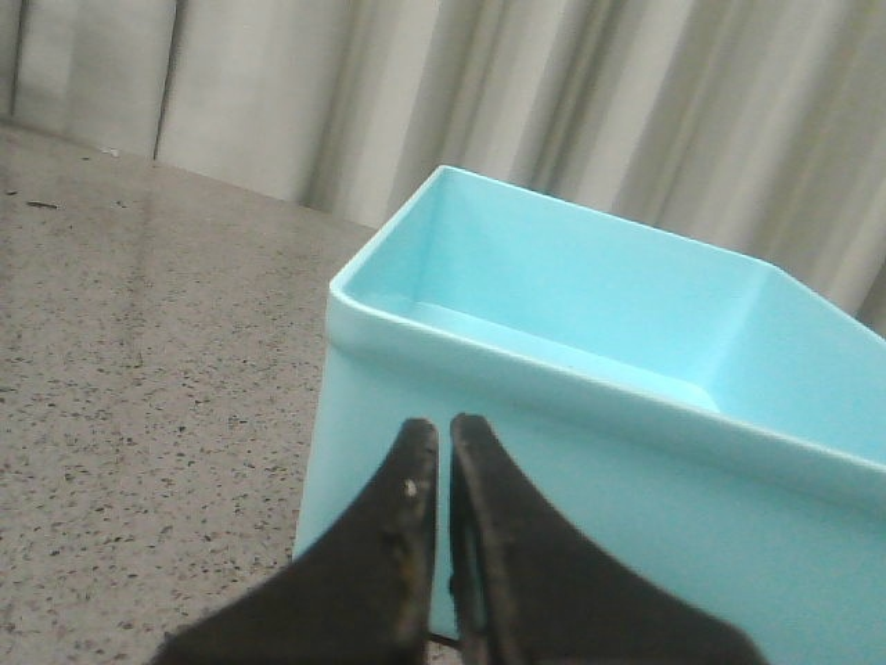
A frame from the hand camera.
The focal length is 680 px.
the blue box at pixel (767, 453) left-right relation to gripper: right
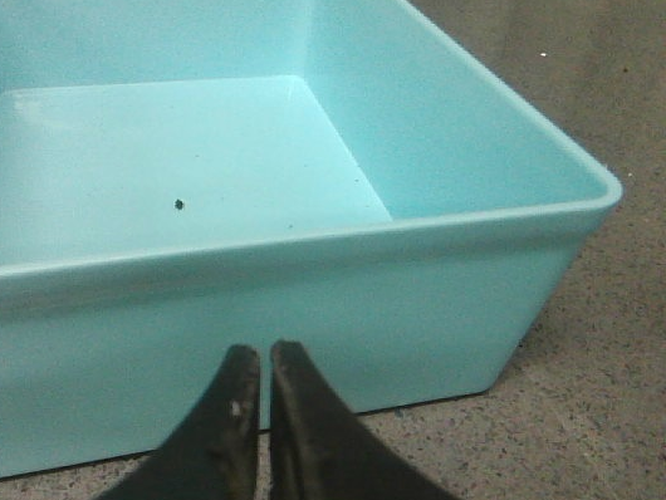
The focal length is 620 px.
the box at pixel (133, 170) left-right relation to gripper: left
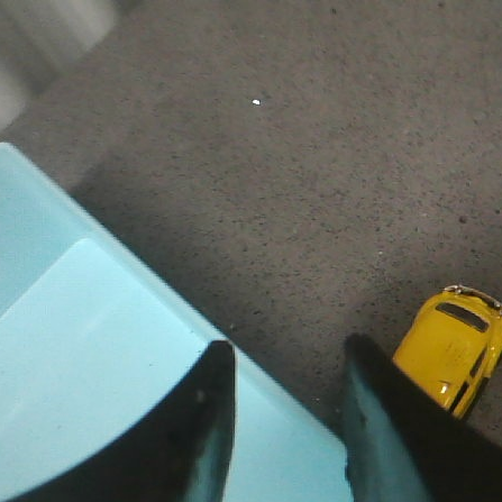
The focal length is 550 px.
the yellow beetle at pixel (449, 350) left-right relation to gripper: right
